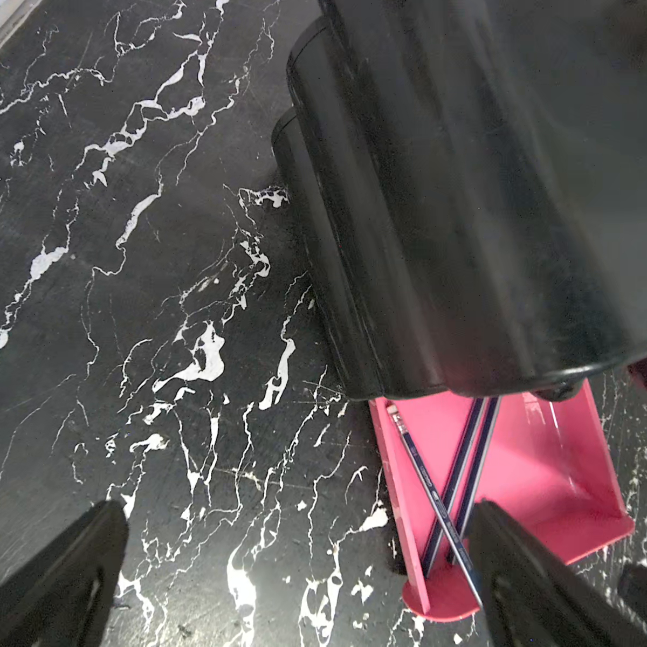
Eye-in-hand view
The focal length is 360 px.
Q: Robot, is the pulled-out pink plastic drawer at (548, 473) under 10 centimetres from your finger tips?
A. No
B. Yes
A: A. No
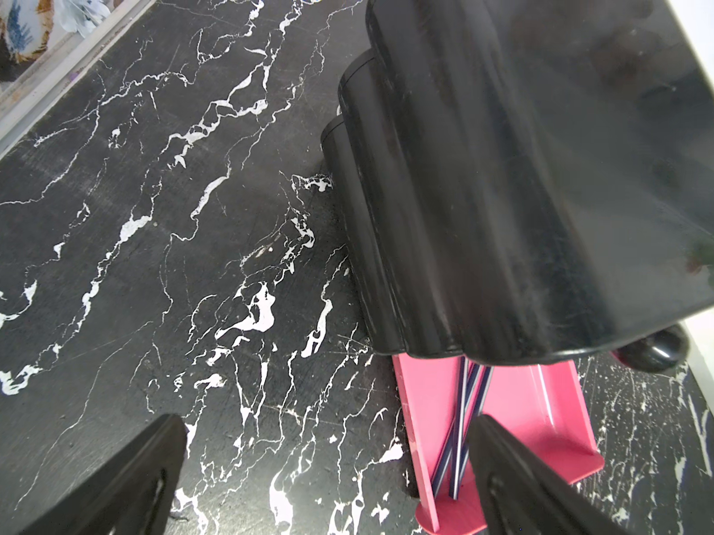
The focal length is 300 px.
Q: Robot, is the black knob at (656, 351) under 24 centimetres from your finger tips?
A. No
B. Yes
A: B. Yes
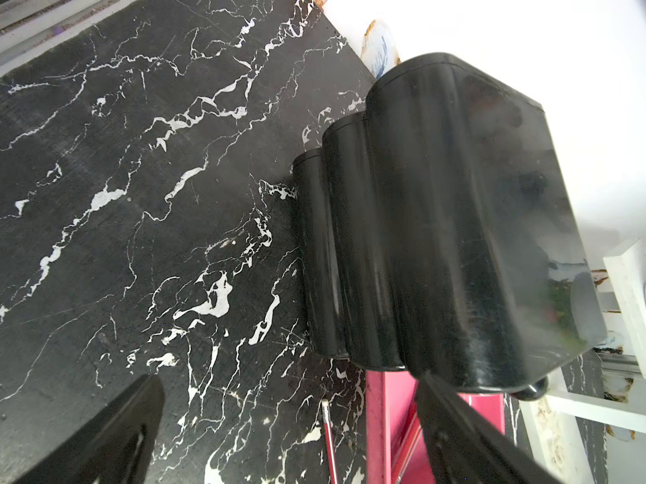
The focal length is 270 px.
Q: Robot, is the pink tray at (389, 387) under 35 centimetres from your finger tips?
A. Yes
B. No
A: A. Yes
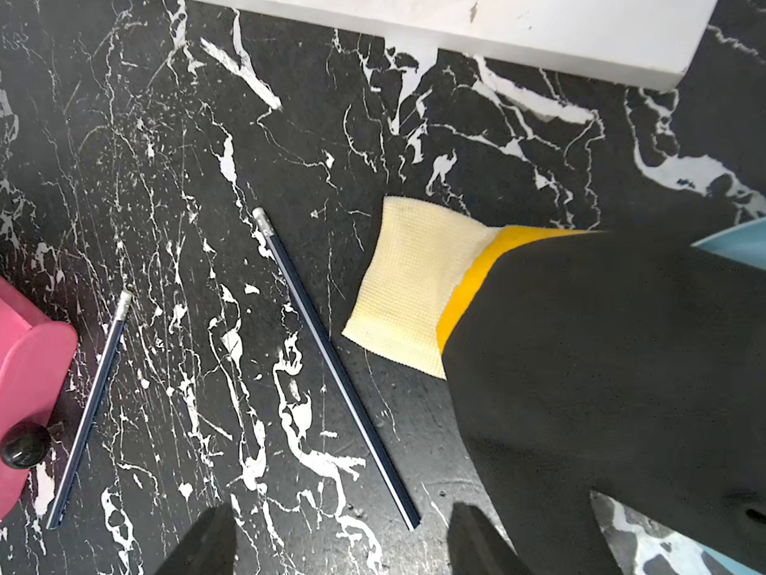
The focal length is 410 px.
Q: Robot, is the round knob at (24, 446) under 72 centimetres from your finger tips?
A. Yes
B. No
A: A. Yes
